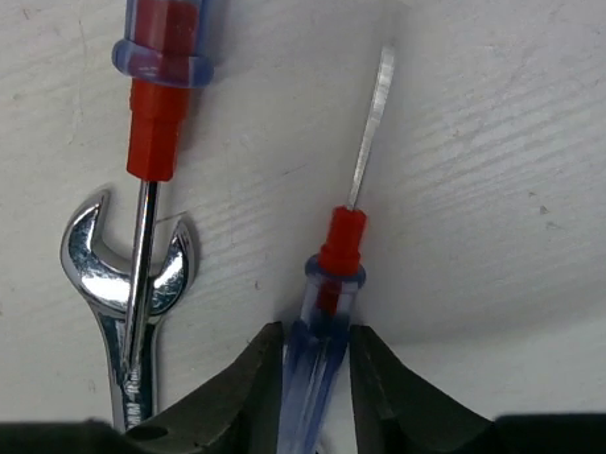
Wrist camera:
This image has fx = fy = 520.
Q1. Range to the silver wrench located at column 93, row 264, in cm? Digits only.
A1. 14.3

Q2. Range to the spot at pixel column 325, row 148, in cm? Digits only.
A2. 12.8

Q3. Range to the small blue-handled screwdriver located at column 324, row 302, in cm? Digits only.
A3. 13.7

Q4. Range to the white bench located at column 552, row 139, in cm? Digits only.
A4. 12.3

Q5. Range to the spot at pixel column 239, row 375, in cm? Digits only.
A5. 10.4

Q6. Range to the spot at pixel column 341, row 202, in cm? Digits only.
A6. 13.3

